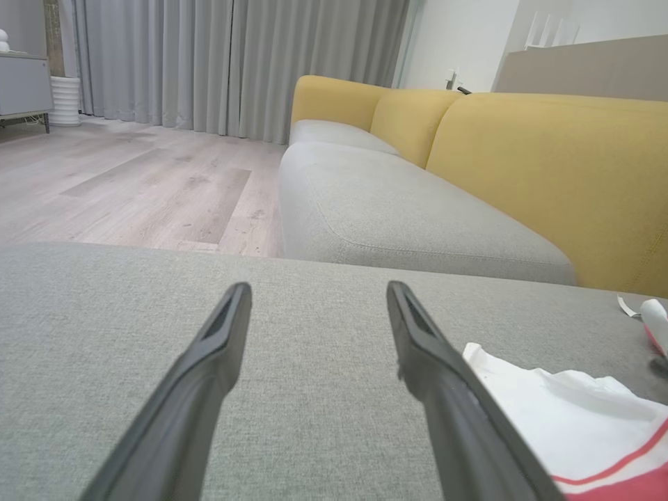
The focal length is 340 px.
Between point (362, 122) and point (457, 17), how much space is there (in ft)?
2.90

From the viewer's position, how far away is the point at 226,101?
329.2 centimetres

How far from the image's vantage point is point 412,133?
1.81m

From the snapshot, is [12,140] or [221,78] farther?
[221,78]

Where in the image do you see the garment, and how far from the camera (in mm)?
(574, 410), 225 mm

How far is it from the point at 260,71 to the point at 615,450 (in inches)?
143.07

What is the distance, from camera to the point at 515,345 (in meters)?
0.30

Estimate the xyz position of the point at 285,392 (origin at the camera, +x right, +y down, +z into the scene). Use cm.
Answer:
(-3.1, 9.3, 21.7)

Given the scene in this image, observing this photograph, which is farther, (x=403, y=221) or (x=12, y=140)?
(x=12, y=140)

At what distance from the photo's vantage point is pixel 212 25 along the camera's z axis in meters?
3.02

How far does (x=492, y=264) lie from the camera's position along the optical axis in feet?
2.16

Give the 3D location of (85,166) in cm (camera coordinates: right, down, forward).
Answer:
(-132.5, -45.0, 174.4)

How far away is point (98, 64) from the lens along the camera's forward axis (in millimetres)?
2997

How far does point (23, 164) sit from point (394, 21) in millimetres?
3154

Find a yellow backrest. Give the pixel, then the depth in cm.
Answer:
(567, 174), 83.9 cm

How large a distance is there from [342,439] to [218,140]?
326.2 cm

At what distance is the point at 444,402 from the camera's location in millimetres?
70

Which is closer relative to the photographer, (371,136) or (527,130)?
(527,130)

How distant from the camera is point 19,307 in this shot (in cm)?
25.4
